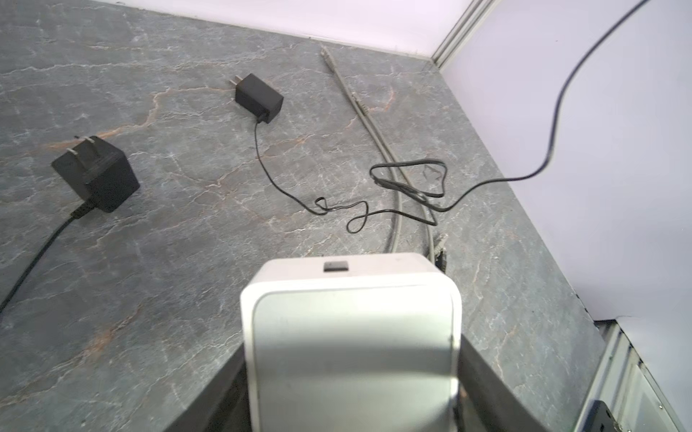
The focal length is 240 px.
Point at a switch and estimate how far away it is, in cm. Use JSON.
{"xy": [351, 337], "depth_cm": 7.6}
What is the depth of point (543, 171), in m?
0.55
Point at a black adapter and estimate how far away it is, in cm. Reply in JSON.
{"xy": [258, 98], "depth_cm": 30.4}
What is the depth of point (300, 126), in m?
0.35
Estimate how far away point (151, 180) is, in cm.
23.9
